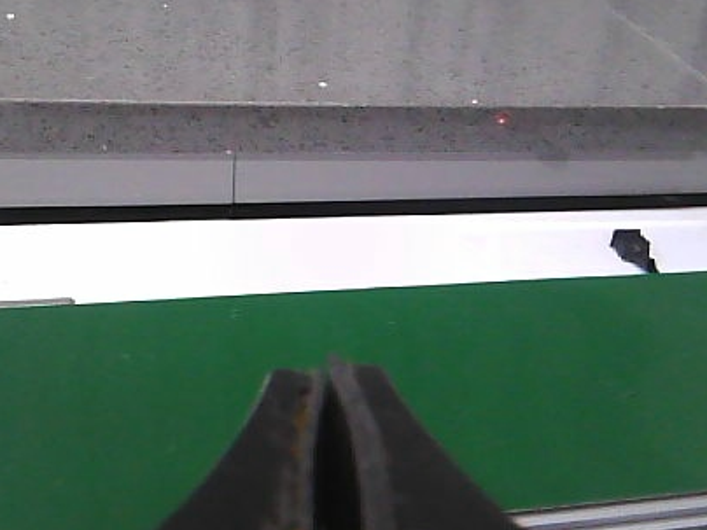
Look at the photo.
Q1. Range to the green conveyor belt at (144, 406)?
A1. 380 mm

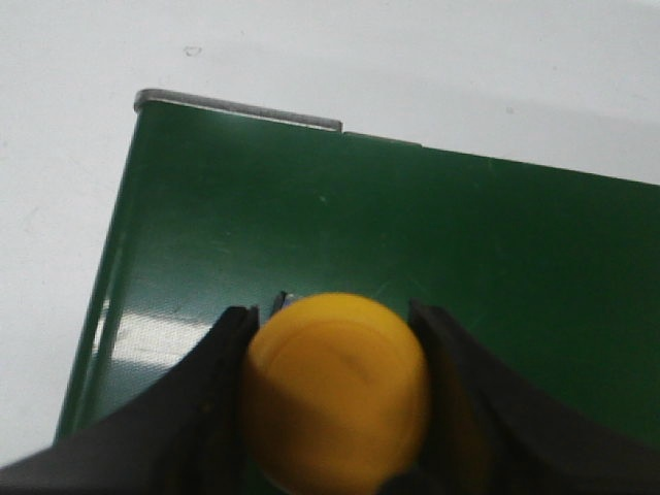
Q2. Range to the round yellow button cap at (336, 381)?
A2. 99 mm

